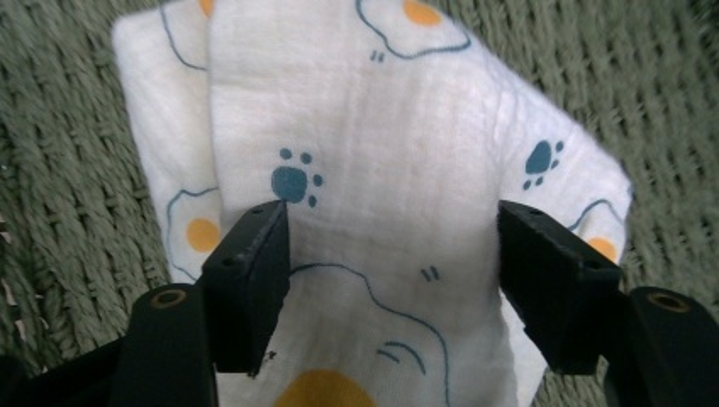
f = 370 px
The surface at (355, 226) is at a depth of 8.5 centimeters.
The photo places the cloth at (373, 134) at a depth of 8.2 centimeters.
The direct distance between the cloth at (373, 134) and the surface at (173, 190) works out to 6.7 centimeters.
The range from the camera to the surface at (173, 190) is 11.1 centimeters.
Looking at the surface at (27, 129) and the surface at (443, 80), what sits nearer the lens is the surface at (443, 80).
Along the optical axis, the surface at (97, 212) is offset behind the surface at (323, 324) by 4.2 centimeters.
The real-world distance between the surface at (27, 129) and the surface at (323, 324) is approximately 12.9 centimeters.
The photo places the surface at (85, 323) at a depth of 13.2 centimeters.
